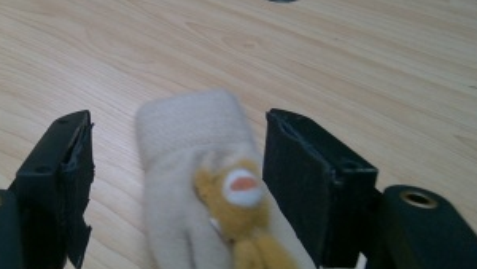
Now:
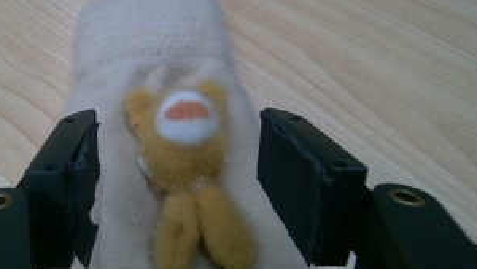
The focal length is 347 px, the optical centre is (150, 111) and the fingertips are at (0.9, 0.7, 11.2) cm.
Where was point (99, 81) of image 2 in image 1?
[169, 165]
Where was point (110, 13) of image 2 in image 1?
[165, 113]
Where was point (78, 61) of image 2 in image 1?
[147, 150]
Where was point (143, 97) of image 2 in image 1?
[204, 175]
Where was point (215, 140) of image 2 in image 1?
[263, 201]
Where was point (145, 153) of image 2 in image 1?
[217, 215]
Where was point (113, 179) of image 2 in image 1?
[200, 234]
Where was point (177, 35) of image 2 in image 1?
[218, 128]
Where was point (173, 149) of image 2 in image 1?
[239, 210]
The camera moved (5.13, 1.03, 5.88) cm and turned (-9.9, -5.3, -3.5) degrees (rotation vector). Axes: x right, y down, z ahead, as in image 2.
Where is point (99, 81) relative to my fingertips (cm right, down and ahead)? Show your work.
Same point in image 1: (169, 165)
Lens distortion: small
Without the rotation = (169, 165) rotated by (9.9, 5.3, 3.5) degrees = (200, 107)
Disparity in x = 200 - 99 = 101 px
Pixels from centre = 200 - 150 = 50 px
Depth = (focal length * move right - pixels from centre * move ahead) / disparity = (347 * 5.13 - 50 * 5.88) / 101 = (1780.11 - 294) / 101 = 1486.11 / 101 = 14.7 cm
Right of the camera = (x - centre x) * depth / focal length = (99 - 150) * 14.7 / 347 = -2.2 cm
Down from the camera = (y - centre y) * depth / focal length = (81 - 111) * 14.7 / 347 = -1.3 cm
Offset = (right, down, depth) - fingertips = (-2.2, -1.3, 14.7) - (0.9, 0.7, 11.2) = (-3.1, -2.0, 3.5) cm
Between the fingers? no
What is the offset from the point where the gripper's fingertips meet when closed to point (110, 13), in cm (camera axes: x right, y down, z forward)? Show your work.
Same point in image 1: (165, 113)
Lens distortion: small
Without the rotation = (165, 113) rotated by (9.9, 5.3, 3.5) degrees = (200, 54)
Disparity in x = 200 - 110 = 90 px
Pixels from centre = 200 - 150 = 50 px
Depth = (focal length * move right - pixels from centre * move ahead) / disparity = (347 * 5.13 - 50 * 5.88) / 90 = (1780.11 - 294) / 90 = 1486.11 / 90 = 16.5 cm
Right of the camera = (x - centre x) * depth / focal length = (110 - 150) * 16.5 / 347 = -1.9 cm
Down from the camera = (y - centre y) * depth / focal length = (13 - 111) * 16.5 / 347 = -4.7 cm
Offset = (right, down, depth) - fingertips = (-1.9, -4.7, 16.5) - (0.9, 0.7, 11.2) = (-2.8, -5.4, 5.3) cm
Between the fingers? no
